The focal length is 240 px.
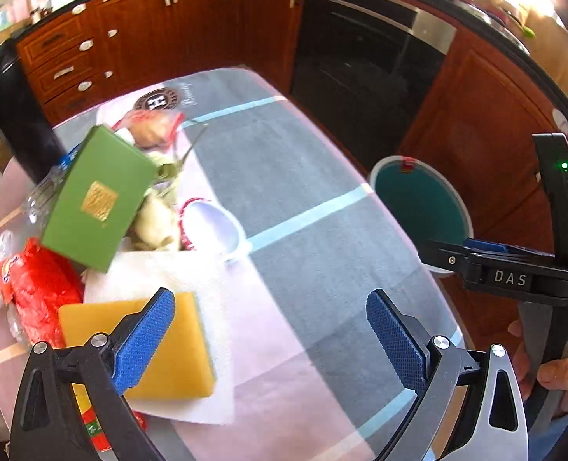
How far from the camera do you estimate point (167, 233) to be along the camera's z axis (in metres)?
0.167

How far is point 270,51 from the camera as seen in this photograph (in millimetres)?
952

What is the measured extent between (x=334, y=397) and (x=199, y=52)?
1.508 m

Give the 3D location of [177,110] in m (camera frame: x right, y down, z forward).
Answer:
(-0.163, -0.187, 0.312)

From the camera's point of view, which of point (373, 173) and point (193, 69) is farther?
point (193, 69)

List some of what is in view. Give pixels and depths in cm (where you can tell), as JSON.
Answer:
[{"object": "white napkin", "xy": [183, 269], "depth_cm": 15.7}, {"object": "white cup", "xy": [216, 228], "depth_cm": 22.5}, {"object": "red plastic wrapper", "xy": [41, 288]}, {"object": "black oven", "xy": [358, 71], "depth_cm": 62.8}, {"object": "yellow sponge", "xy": [177, 352], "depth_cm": 10.9}, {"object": "green box", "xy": [99, 197], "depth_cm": 12.8}]

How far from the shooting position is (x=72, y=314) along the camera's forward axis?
4.48 inches

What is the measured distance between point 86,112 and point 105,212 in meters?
0.355

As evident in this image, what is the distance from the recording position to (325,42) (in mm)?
664

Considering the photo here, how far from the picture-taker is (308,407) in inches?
6.24

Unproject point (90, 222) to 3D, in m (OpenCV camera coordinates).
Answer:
(-0.135, -0.005, 0.127)

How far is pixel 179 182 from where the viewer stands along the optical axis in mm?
246

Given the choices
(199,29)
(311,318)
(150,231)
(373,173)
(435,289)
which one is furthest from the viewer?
(199,29)

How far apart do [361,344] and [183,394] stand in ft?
0.504

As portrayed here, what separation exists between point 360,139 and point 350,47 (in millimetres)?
338

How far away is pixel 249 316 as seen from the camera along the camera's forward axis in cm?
19.1

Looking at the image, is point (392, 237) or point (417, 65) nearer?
point (392, 237)

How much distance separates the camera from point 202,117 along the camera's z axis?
30.5cm
